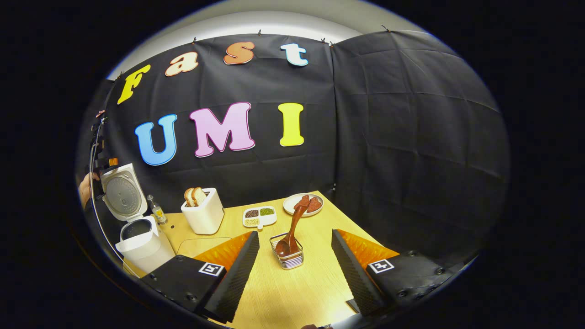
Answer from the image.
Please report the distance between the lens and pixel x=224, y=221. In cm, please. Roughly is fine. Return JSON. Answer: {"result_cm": 60}
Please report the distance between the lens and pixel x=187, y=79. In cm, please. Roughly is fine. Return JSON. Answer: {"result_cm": 55}
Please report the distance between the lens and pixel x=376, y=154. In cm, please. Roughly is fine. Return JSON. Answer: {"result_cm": 78}
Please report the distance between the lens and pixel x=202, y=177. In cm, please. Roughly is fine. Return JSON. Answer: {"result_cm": 74}
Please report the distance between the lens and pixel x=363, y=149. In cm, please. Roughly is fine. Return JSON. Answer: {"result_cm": 85}
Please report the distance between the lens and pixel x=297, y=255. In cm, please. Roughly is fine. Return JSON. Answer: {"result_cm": 33}
